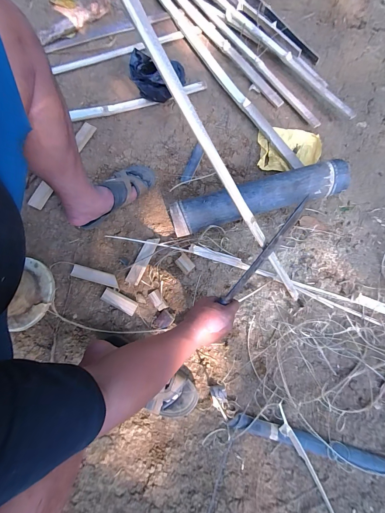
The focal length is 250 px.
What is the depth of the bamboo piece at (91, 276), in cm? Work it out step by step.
Endpoints: (71, 269), (117, 282)
Actual size: about 13.1 cm
Size in pixels = sqrt((117 - 71)^2 + (282 - 269)^2) = 48 px
Distance = focal length * actual size / size in pixels = 250 * 13.1 / 48 = 68.2 cm
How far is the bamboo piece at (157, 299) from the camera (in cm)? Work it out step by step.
Endpoints: (152, 290), (162, 310)
Actual size: about 5.9 cm
Size in pixels = sqrt((162 - 152)^2 + (310 - 290)^2) = 22 px
Distance = focal length * actual size / size in pixels = 250 * 5.9 / 22 = 67.0 cm
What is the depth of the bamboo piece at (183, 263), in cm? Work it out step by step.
Endpoints: (179, 256), (191, 271)
Actual size: about 5.3 cm
Size in pixels = sqrt((191 - 179)^2 + (271 - 256)^2) = 19 px
Distance = focal length * actual size / size in pixels = 250 * 5.3 / 19 = 69.7 cm
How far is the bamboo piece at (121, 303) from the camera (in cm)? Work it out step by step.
Endpoints: (103, 292), (135, 310)
Actual size: about 10.1 cm
Size in pixels = sqrt((135 - 103)^2 + (310 - 292)^2) = 37 px
Distance = focal length * actual size / size in pixels = 250 * 10.1 / 37 = 68.2 cm
